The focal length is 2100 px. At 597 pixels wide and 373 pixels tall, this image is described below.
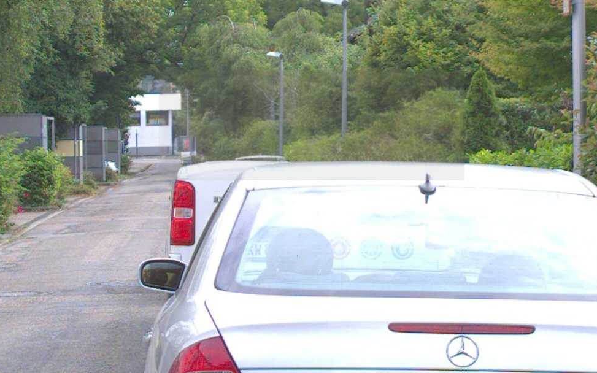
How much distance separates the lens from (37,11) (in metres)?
49.0

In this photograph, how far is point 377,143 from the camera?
13342 mm

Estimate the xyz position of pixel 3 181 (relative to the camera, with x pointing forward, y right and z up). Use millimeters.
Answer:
(38173, -5362, 95)

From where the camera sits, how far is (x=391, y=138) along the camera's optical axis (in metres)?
13.4

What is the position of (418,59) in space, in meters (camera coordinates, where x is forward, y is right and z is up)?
(35.55, 2.02, 2.13)

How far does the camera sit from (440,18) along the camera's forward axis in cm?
3559

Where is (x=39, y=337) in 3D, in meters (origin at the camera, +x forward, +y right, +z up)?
(16.70, -2.06, -1.19)

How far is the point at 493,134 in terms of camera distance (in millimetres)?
24502

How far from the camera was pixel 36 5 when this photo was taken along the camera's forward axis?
48853mm

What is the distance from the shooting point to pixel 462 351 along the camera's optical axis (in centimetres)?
552

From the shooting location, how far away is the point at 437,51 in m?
35.1

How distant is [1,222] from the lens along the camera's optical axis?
38.3 meters
